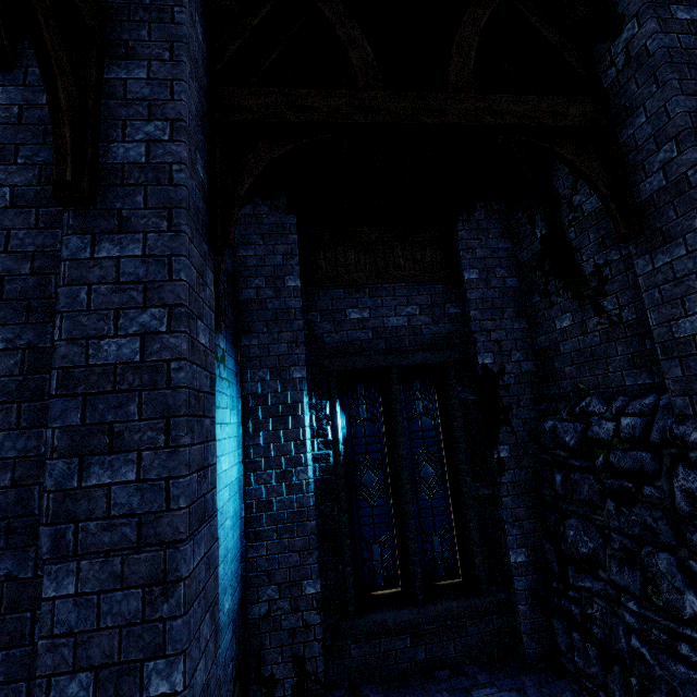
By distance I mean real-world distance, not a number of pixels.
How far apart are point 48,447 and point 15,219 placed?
1.82 m

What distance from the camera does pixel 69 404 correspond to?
218 centimetres

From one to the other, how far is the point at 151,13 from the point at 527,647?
839 centimetres

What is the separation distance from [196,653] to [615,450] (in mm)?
4503

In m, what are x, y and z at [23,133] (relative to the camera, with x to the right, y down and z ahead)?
(-2.63, -1.74, 2.82)

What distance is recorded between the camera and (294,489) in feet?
16.5

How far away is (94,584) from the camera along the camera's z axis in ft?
6.55

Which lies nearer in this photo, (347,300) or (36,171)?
(36,171)

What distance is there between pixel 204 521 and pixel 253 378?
292cm

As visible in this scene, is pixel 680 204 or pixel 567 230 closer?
pixel 680 204

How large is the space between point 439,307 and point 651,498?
3.75 m

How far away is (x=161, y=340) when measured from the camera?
7.62ft

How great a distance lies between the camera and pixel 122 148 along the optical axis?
257 cm

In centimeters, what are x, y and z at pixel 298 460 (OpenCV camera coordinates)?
(-73, 164, 511)

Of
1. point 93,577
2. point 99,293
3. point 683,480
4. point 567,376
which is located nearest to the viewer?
point 93,577

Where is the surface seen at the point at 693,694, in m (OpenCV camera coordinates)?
(3.09, 3.10, 3.12)

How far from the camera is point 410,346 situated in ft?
19.5

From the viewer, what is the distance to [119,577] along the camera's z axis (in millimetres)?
2016

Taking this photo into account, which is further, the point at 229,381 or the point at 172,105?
the point at 229,381

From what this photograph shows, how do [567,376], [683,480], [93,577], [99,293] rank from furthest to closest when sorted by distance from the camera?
[567,376], [683,480], [99,293], [93,577]

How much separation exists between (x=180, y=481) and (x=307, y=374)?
3.55 m

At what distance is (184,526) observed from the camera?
2129mm

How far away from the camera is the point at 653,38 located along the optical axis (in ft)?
11.3
